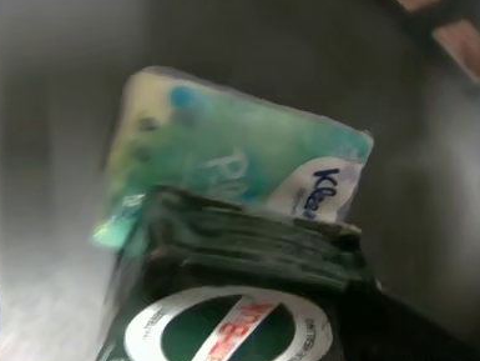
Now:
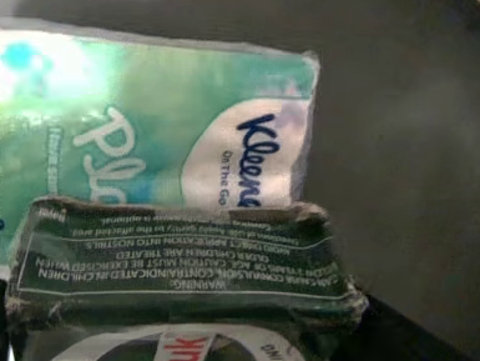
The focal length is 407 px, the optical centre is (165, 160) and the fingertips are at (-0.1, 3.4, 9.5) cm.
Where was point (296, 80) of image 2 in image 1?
[357, 150]
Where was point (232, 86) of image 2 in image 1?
[316, 146]
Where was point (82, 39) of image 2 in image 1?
[225, 94]
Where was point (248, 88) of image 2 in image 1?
[326, 148]
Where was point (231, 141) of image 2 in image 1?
[306, 183]
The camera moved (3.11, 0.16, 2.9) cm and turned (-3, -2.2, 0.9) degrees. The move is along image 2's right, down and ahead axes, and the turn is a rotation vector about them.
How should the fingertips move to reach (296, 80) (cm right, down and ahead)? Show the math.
Same point in image 1: (357, 150)
Lens distortion: small
Without the rotation = (357, 150) rotated by (3, 2.2, -0.9) degrees = (377, 125)
Parallax in x = 377 - 296 = 81 px
Pixels from centre = 377 - 165 = 212 px
Depth = (focal length · move right - pixels from centre · move ahead) / parallax = (407 · 3.11 - 212 · 2.9) / 81 = (1265.77 - 614.8) / 81 = 650.97 / 81 = 8.0 cm
Right of the camera = (x - centre x) · depth / focal length = (296 - 165) · 8.0 / 407 = 2.6 cm
Down from the camera = (y - centre y) · depth / focal length = (80 - 160) · 8.0 / 407 = -1.6 cm
Offset = (right, down, depth) - fingertips = (2.6, -1.6, 8.0) - (-0.1, 3.4, 9.5) = (2.7, -5.0, -1.5) cm
Would closing now pinch that exact spot? no
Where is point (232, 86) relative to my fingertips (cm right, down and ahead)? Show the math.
Same point in image 1: (316, 146)
Lens distortion: small
Without the rotation = (316, 146) rotated by (3, 2.2, -0.9) degrees = (334, 122)
Parallax in x = 334 - 232 = 102 px
Pixels from centre = 334 - 165 = 169 px
Depth = (focal length · move right - pixels from centre · move ahead) / parallax = (407 · 3.11 - 169 · 2.9) / 102 = (1265.77 - 490.1) / 102 = 775.67 / 102 = 7.6 cm
Right of the camera = (x - centre x) · depth / focal length = (232 - 165) · 7.6 / 407 = 1.3 cm
Down from the camera = (y - centre y) · depth / focal length = (86 - 160) · 7.6 / 407 = -1.4 cm
Offset = (right, down, depth) - fingertips = (1.3, -1.4, 7.6) - (-0.1, 3.4, 9.5) = (1.4, -4.8, -1.9) cm
Would closing now pinch that exact spot? no
